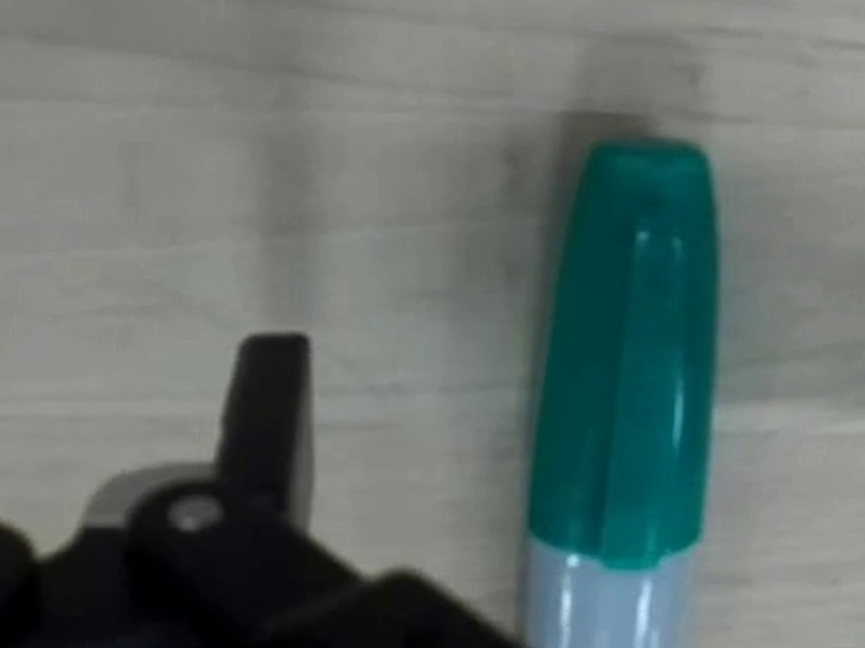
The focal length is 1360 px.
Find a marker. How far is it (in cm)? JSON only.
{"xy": [625, 387], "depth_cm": 16.2}
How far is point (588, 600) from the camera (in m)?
0.172
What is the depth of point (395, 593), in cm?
9.8
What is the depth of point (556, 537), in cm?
17.1
